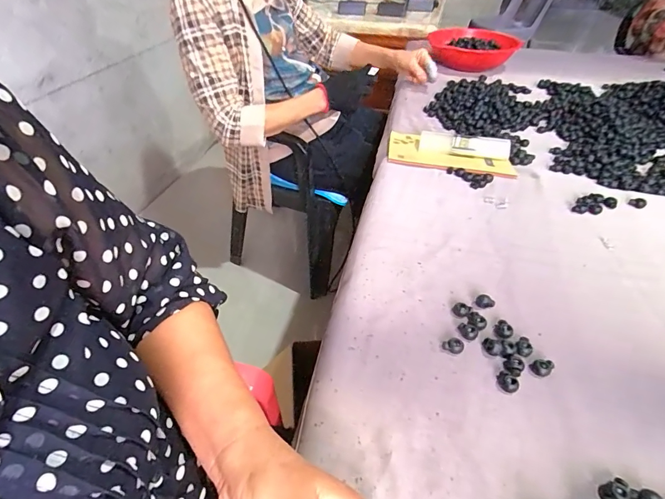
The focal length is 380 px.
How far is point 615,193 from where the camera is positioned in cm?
64.9

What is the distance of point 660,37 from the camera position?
128.7 cm

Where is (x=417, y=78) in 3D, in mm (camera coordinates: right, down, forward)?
(217, -445, 1018)

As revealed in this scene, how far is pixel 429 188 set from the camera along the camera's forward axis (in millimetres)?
640

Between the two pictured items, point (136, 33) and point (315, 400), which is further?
point (136, 33)

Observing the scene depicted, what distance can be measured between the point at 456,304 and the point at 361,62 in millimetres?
837

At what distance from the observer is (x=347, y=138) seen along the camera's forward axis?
98.8cm

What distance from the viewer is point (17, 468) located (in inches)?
6.22

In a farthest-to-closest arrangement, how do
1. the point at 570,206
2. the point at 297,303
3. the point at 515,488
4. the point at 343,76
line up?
1. the point at 297,303
2. the point at 343,76
3. the point at 570,206
4. the point at 515,488

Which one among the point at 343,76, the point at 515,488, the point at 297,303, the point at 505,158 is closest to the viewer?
the point at 515,488

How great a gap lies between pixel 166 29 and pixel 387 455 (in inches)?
60.94

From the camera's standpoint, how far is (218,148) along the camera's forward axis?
169.9cm

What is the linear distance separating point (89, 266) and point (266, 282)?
3.236 ft

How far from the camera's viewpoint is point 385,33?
1875 mm

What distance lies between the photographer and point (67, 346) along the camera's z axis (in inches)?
7.80

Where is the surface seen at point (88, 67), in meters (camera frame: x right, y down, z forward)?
(-0.727, -0.543, 1.076)

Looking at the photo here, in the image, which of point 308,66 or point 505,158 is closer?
point 505,158

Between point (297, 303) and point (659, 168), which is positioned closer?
point (659, 168)

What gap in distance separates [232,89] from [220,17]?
0.137 m

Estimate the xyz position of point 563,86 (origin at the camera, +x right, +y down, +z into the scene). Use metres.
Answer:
(0.599, -0.428, 1.061)

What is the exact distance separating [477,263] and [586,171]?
385mm

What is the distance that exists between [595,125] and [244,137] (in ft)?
2.418

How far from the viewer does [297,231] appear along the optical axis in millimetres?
1368
